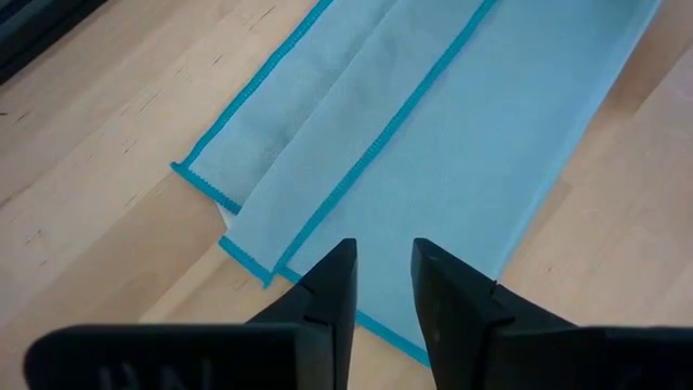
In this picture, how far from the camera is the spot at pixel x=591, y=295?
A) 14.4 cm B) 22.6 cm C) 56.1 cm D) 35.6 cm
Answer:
B)
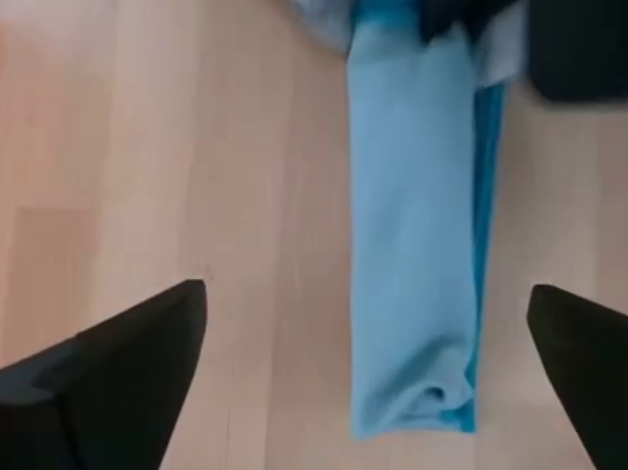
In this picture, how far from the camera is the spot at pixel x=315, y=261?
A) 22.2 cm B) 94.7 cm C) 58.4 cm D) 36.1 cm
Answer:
A)
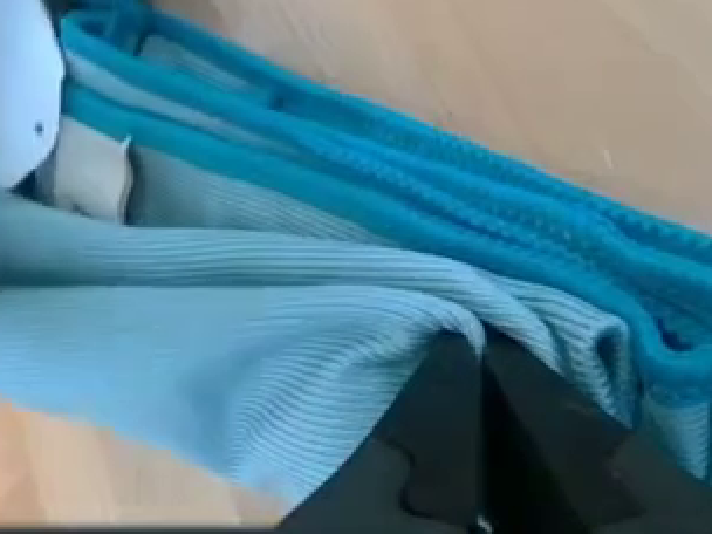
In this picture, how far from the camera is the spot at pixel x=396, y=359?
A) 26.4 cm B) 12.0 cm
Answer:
B)
